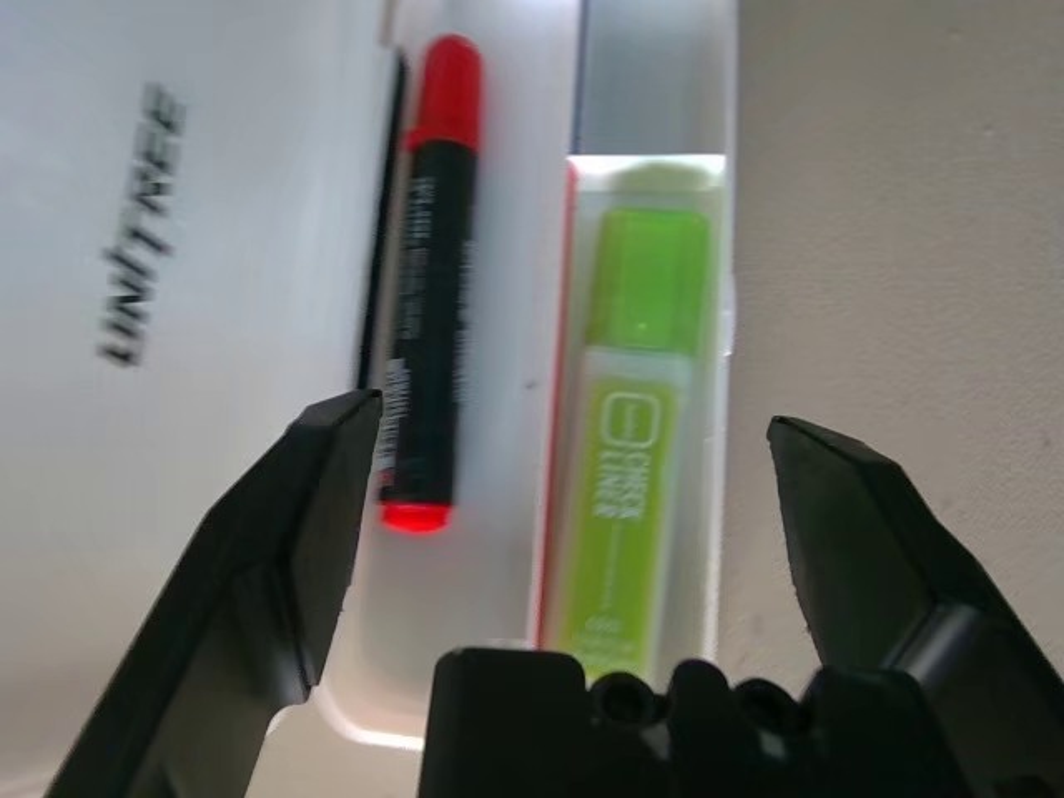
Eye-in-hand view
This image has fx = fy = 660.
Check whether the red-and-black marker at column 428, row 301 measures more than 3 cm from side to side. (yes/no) no
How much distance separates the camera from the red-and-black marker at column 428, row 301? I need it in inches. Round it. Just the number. 6
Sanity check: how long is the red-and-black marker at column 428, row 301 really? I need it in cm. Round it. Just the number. 13
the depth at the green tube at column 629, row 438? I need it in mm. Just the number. 143
